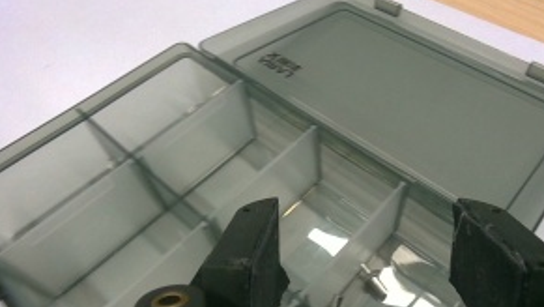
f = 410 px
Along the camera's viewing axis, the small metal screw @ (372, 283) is 184 mm out.
